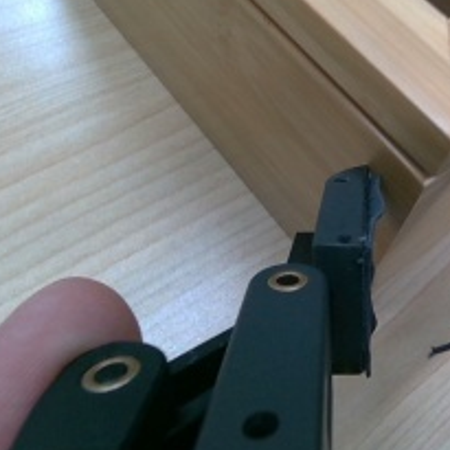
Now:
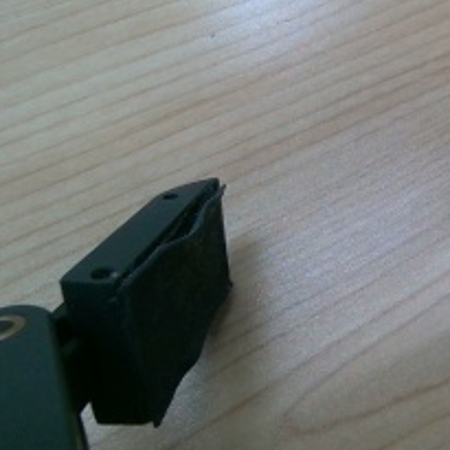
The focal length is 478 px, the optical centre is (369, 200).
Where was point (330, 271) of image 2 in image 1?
out of view
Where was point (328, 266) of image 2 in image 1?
out of view
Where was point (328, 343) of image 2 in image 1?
out of view
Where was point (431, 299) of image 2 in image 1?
out of view
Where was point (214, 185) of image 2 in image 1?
on the gripper
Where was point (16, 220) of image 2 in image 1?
out of view
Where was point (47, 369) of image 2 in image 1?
on the gripper
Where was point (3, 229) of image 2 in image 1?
out of view
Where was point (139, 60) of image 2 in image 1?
out of view
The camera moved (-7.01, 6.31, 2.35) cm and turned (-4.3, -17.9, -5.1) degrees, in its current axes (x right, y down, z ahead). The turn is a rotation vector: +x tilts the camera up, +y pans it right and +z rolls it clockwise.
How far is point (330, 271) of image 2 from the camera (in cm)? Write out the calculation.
In image 1: out of view, so can't triangulate
Estimated depth ≈ 10.5 cm
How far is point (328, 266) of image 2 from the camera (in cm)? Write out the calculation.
In image 1: out of view, so can't triangulate
Estimated depth ≈ 10.6 cm
